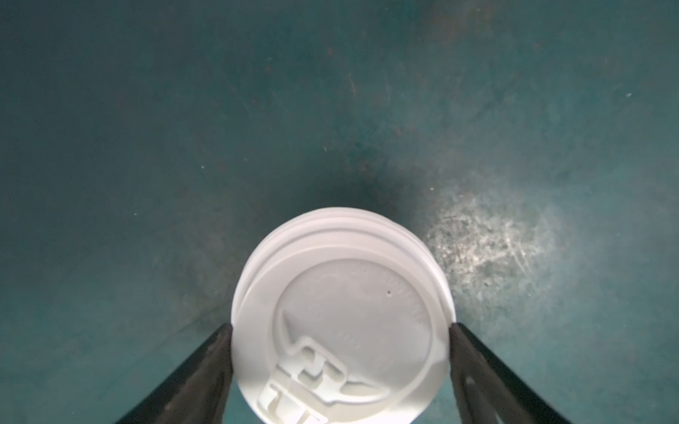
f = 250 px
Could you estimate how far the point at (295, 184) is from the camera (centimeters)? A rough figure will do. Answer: I'd say 10 centimeters.
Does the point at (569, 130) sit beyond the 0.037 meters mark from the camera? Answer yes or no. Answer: yes
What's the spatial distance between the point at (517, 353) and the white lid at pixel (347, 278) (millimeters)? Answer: Best guess: 85 millimeters.
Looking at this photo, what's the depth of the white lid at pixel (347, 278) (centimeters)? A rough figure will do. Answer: 8 centimeters from the camera.
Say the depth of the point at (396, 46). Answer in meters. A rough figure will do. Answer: Approximately 0.08 meters.
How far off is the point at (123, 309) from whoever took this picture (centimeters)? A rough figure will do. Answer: 12 centimeters or so.
